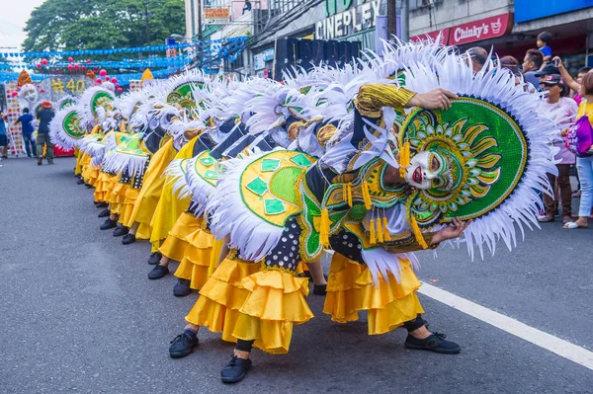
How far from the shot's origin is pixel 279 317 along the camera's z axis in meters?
3.05

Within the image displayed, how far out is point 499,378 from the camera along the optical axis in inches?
124

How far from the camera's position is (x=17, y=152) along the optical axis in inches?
858

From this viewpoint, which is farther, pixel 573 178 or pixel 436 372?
pixel 573 178

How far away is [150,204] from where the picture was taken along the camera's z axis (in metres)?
6.10

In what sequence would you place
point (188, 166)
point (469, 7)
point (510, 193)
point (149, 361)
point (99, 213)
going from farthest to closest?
point (469, 7)
point (99, 213)
point (188, 166)
point (149, 361)
point (510, 193)

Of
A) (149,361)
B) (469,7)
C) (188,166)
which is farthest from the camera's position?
(469,7)

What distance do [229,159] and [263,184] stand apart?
31.1 inches

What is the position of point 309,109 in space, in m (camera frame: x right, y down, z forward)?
(0.07, -0.49, 3.68)

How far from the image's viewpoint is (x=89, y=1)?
155ft

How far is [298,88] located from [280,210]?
3.87 feet

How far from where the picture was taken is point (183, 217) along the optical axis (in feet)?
16.6

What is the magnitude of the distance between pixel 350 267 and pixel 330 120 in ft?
3.01

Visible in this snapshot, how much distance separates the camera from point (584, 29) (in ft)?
41.9

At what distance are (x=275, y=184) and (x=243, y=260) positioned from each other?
453 mm

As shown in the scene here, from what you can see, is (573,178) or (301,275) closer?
(301,275)

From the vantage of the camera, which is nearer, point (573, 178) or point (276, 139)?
point (276, 139)

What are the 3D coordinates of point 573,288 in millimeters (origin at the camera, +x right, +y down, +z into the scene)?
(1947, 646, 4609)

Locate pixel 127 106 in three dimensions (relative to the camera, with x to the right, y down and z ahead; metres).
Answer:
(-1.91, -1.03, 7.44)

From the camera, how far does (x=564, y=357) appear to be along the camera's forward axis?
132 inches

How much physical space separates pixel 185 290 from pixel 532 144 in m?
2.83

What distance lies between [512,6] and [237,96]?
11303 millimetres

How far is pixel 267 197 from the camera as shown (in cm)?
318
